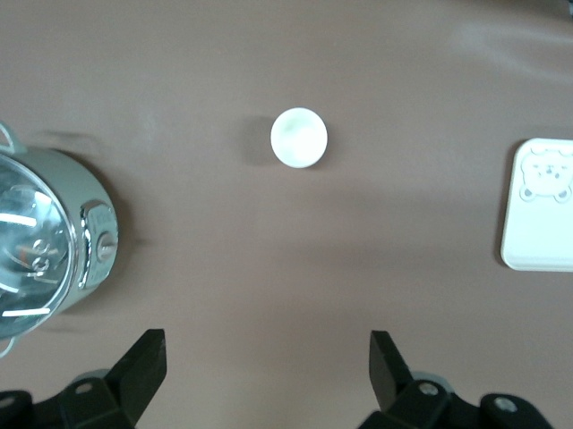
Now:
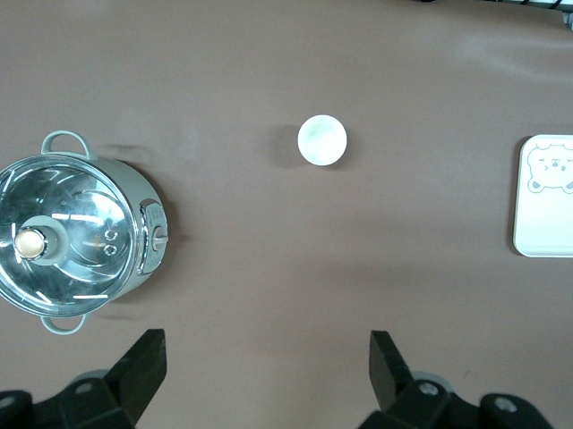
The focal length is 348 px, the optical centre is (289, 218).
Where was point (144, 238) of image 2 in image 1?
[86, 245]
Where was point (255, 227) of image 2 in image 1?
[221, 231]
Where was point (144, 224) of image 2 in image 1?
[86, 229]
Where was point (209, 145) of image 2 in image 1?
[169, 136]
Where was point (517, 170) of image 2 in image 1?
[509, 176]
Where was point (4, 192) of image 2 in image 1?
out of view
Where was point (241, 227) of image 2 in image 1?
[205, 231]
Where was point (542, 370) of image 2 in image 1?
[520, 384]
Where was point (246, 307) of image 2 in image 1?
[210, 319]
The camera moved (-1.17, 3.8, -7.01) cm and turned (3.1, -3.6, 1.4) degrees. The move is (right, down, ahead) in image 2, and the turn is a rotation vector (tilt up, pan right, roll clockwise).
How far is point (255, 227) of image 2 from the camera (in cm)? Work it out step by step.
Match in image 1: (221, 231)
Lens distortion: small
With the camera's turn undone = (221, 231) rotated by (-3.1, 3.6, -1.4) degrees = (244, 251)
Disparity in y = 251 - 227 = 24 px
Pixels from centre = 251 - 218 = 33 px
Depth = (focal length × move down - pixels from centre × move ahead) / disparity = (348 × 3.8 - 33 × (-7.01)) / 24 = (1322.4 - (-231.33)) / 24 = 1553.73 / 24 = 64.7 cm
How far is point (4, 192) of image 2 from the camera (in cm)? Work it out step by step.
Match in image 1: out of view, so can't triangulate
Depth ≈ 50.2 cm
